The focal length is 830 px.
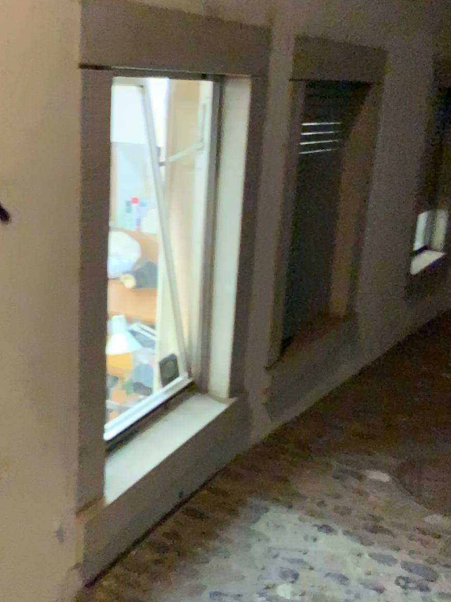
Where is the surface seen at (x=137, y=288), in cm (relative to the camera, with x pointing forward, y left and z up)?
(319, 34, 5)

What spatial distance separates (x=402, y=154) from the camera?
15.9 feet

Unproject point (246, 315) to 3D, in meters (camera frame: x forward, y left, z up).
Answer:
(3.32, -0.08, -0.06)

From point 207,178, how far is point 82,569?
55.5 inches

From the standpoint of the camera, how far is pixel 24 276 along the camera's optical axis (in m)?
1.87

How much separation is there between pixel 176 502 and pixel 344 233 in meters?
2.04

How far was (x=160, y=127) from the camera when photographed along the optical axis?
9.77 ft

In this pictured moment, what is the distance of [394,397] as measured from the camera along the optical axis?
4436 millimetres

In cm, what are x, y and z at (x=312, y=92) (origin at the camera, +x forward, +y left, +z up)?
(381, -39, 93)

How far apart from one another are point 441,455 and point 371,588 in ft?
4.35

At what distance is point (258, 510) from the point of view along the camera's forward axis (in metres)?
2.96

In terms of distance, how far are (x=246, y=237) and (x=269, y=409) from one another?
87 centimetres

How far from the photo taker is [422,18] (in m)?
4.83

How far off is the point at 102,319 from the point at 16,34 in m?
0.80

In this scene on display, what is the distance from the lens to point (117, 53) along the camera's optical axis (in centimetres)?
210

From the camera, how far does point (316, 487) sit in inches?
127

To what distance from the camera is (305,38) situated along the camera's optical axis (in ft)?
11.1
